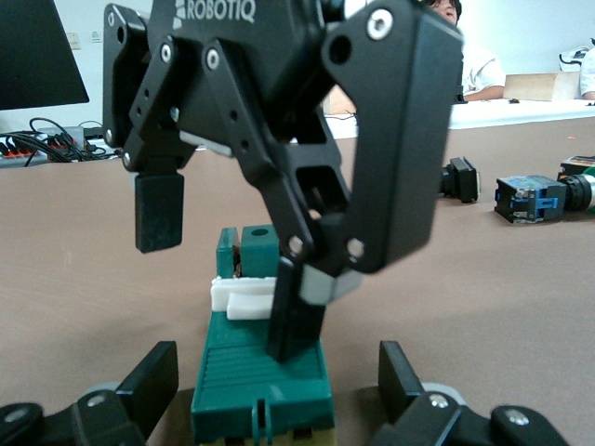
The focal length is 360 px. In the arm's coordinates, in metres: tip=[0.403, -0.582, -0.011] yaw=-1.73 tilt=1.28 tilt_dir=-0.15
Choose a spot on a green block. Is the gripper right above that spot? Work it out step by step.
Green block: pixel (258, 248)
Spot straight below the gripper: (277, 363)
Error right in the picture ≈ -0.006 m
Error up in the picture ≈ 0.023 m
Picture right, in the arm's axes = (cos(yaw), sin(yaw)) = (cos(-1.73), sin(-1.73)) = (-0.159, -0.987)
Picture up, in the arm's axes = (-sin(yaw), cos(yaw)) = (0.987, -0.159)
Move = error right * picture right + error up * picture up = -0.006 * (-0.159, -0.987) + 0.023 * (0.987, -0.159) = (0.024, 0.002) m
Target = tip + move = (0.403, -0.582) + (0.024, 0.002) = (0.427, -0.580) m
Length of the move = sqrt(0.024^2 + 0.002^2) = 0.024 m
Lined up (within 0.02 m)? 0.024 >= 0.02, so no
